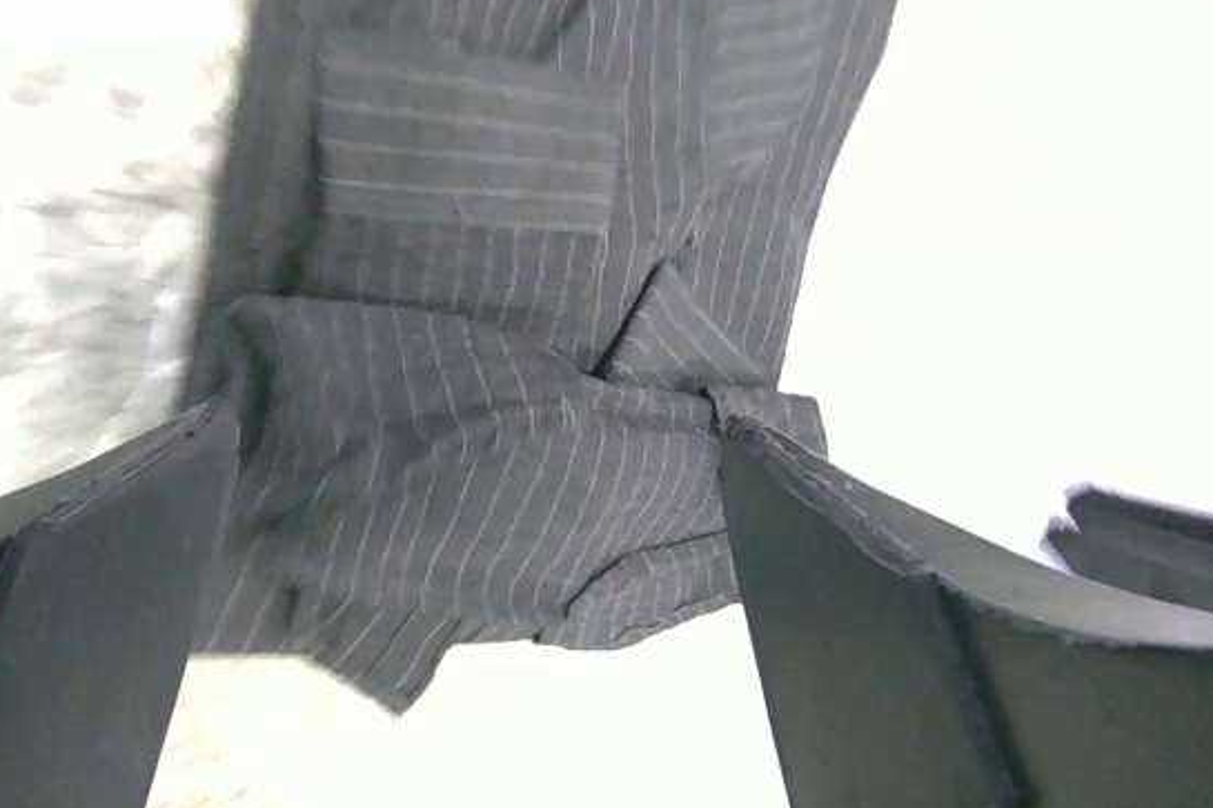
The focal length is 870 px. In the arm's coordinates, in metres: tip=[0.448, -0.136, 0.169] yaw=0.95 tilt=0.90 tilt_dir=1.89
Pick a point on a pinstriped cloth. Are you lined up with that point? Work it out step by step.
Pinstriped cloth: pixel (570, 25)
Spot straight below the gripper: (257, 327)
Error right in the picture ≈ 0.125 m
Error up in the picture ≈ 0.090 m
Picture right, in the arm's axes = (cos(yaw), sin(yaw)) = (cos(0.95), sin(0.95)) = (0.582, 0.813)
Picture up, in the arm's axes = (-sin(yaw), cos(yaw)) = (-0.813, 0.582)
Move = error right * picture right + error up * picture up = 0.125 * (0.582, 0.813) + 0.090 * (-0.813, 0.582) = (0.000, 0.154) m
Target = tip + move = (0.448, -0.136) + (0.000, 0.154) = (0.448, 0.018) m
Length of the move = sqrt(0.000^2 + 0.154^2) = 0.154 m
Lined up (within 0.02 m)? 0.154 >= 0.02, so no
